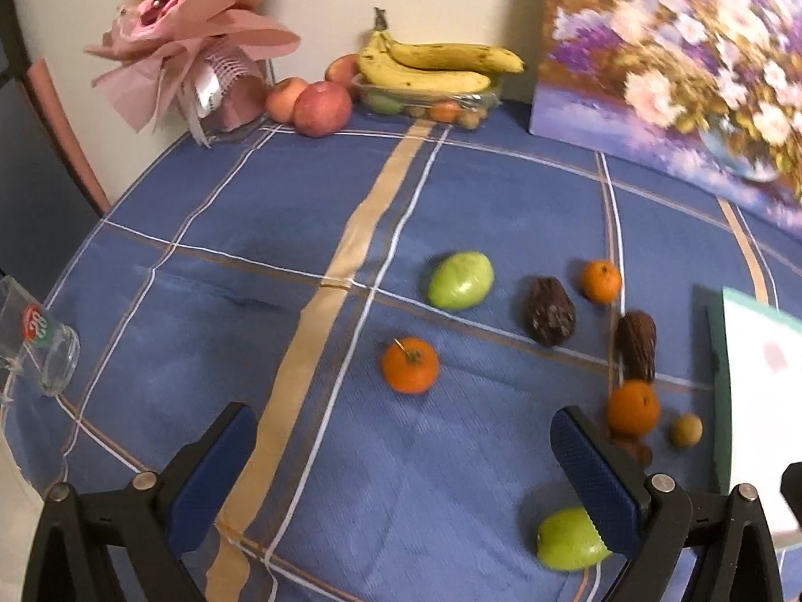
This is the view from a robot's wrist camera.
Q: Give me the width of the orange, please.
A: To grasp the orange, the gripper must open about 1.4 inches.
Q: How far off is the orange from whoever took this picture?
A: Seen from the camera, the orange lies at a depth of 8.3 inches.
